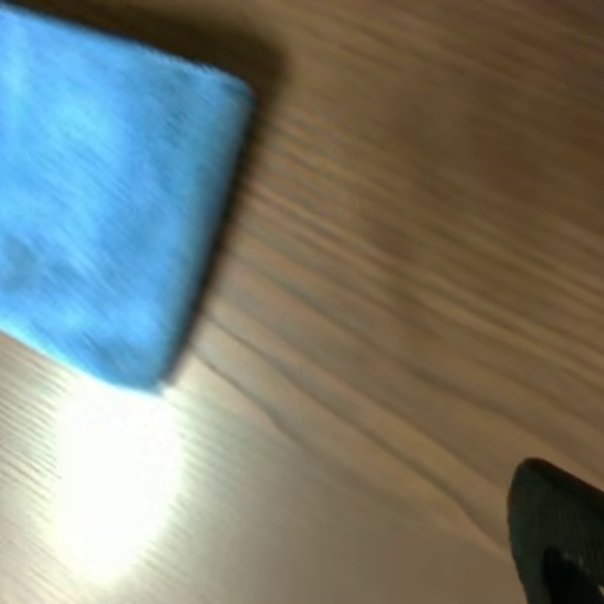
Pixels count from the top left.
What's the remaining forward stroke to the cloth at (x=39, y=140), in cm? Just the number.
14.4
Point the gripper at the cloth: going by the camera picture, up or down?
up
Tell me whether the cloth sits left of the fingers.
yes
